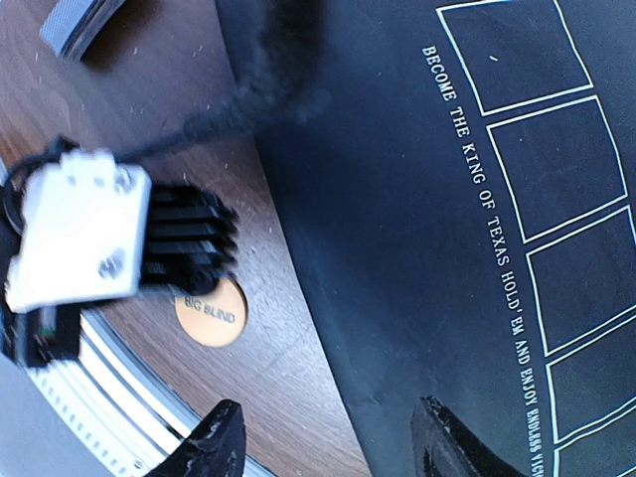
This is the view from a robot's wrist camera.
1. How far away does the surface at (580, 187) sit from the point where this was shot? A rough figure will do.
Approximately 17 centimetres
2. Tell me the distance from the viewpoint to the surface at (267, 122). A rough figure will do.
Approximately 18 centimetres
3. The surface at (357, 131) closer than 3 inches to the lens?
No
